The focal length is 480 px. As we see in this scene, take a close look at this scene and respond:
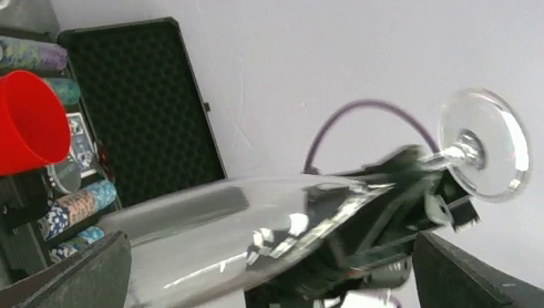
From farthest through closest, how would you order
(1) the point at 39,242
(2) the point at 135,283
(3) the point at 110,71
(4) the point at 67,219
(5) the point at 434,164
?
(3) the point at 110,71
(4) the point at 67,219
(1) the point at 39,242
(5) the point at 434,164
(2) the point at 135,283

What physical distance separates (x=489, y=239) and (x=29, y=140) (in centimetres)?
76.1

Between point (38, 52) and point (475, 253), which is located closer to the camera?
point (38, 52)

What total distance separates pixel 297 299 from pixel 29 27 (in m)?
0.61

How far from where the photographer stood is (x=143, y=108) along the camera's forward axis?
0.80 metres

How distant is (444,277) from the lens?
0.12 meters

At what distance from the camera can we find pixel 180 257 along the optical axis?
20.1 cm

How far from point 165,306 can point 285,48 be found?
69.6cm

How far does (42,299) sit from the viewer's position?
9.0 cm

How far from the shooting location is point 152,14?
2.838ft

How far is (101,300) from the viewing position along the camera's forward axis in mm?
120

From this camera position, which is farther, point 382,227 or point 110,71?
point 110,71

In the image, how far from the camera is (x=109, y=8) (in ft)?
2.86

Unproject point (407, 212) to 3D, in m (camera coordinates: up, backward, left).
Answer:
(-0.038, -0.310, -0.088)

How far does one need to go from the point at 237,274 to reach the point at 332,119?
0.67 meters

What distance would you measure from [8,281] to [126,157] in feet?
0.91

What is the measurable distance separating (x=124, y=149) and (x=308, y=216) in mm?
607

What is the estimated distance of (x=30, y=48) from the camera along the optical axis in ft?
2.01

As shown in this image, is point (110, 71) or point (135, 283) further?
point (110, 71)

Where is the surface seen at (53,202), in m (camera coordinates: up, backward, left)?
(-0.059, -0.580, 0.264)

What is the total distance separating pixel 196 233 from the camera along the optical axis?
205mm

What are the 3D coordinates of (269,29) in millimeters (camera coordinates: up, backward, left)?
(216, -847, 4)

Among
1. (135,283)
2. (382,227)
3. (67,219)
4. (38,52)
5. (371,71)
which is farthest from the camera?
(371,71)
